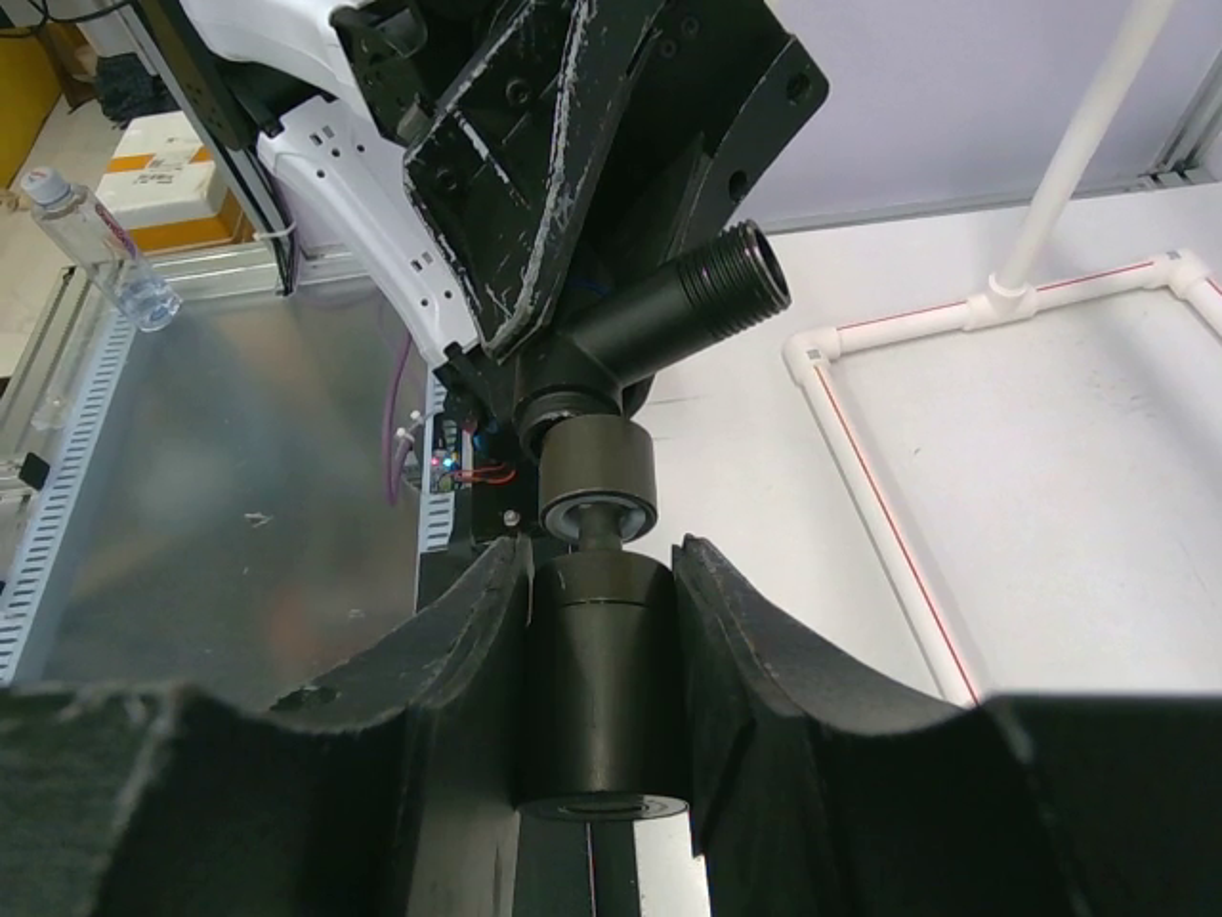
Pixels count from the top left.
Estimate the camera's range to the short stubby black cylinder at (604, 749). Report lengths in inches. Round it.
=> 4 inches
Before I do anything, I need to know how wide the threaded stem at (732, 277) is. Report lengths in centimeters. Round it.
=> 2 centimeters
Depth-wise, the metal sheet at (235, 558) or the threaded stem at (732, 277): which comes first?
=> the threaded stem
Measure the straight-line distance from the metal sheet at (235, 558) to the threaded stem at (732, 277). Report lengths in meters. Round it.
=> 0.62 meters
